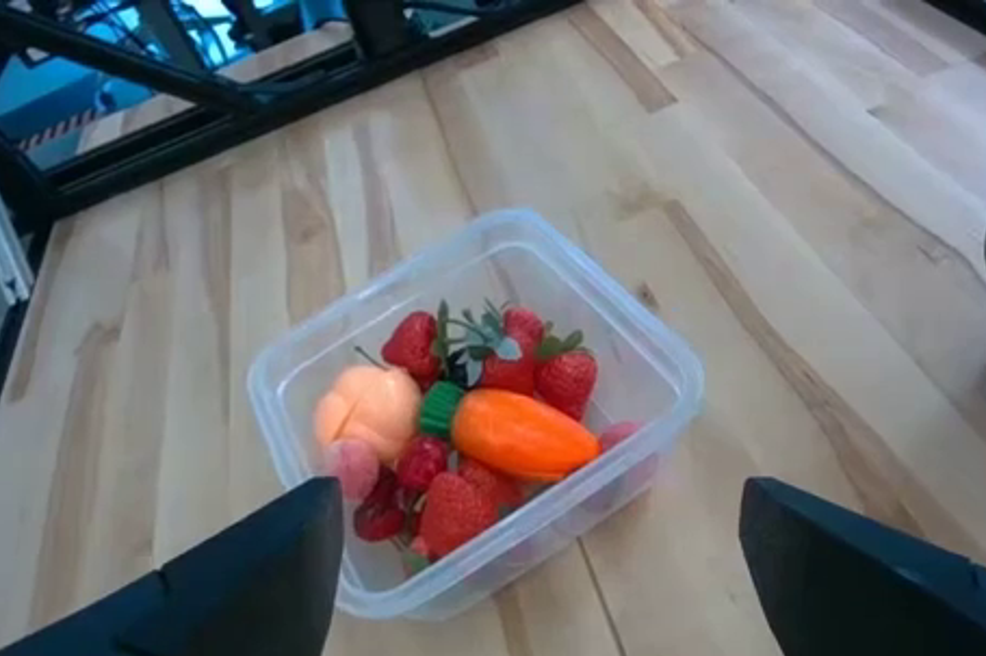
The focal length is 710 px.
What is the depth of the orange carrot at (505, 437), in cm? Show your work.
Physical size ≈ 3.6 cm
Edge pixels: (492, 467), (525, 396)
Size in the image = √((525 - 492)² + (467 - 396)²) = 78 px
Depth = focal length · physical size / size in the image = 710 · 3.6 / 78 = 32.8 cm
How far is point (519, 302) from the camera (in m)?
0.393
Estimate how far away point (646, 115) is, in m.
0.500
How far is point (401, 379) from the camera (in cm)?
34.8
